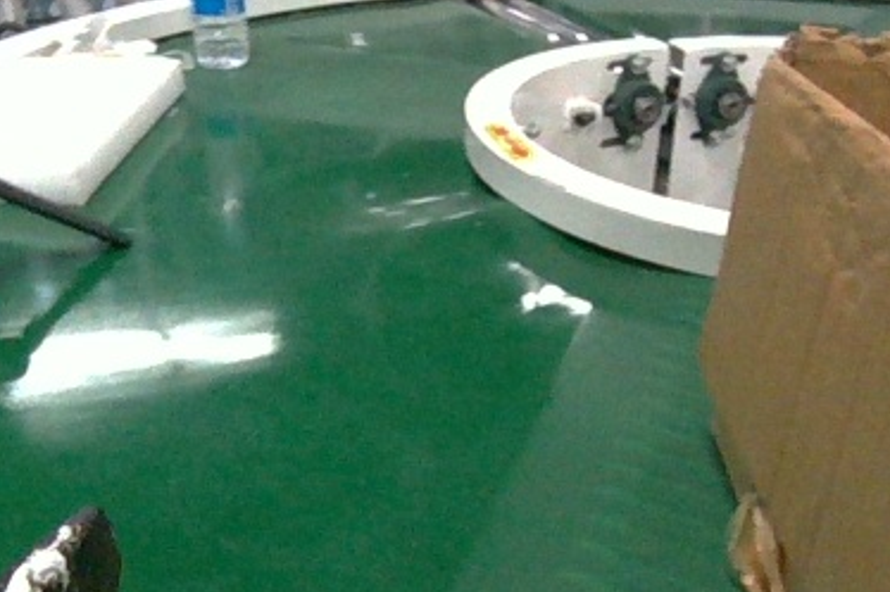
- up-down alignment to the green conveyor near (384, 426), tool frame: 9.1 inches down
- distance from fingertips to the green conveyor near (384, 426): 15.9 inches
